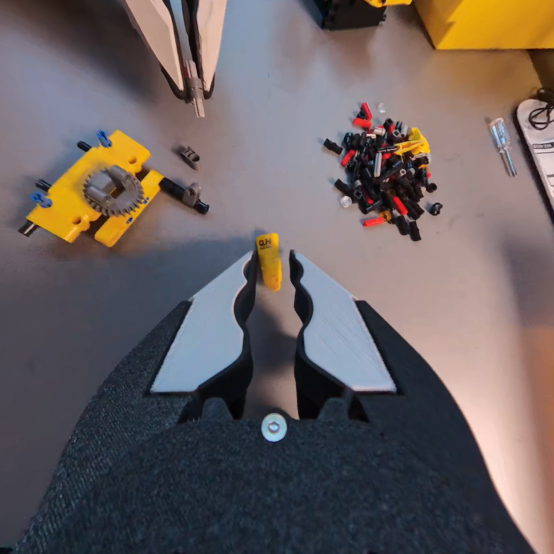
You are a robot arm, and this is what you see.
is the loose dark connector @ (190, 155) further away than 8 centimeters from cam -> yes
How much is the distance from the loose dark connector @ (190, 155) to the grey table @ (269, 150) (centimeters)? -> The direct distance between the loose dark connector @ (190, 155) and the grey table @ (269, 150) works out to 6.0 centimeters.
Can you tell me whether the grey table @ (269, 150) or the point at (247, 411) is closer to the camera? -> When the grey table @ (269, 150) and the point at (247, 411) are compared by distance to the camera, the closer is the point at (247, 411).
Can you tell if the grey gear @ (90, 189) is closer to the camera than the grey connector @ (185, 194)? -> yes
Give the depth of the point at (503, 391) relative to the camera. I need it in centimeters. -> The point at (503, 391) is at a depth of 16.8 centimeters.
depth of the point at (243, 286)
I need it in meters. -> The point at (243, 286) lies at roughly 0.102 meters from the camera.
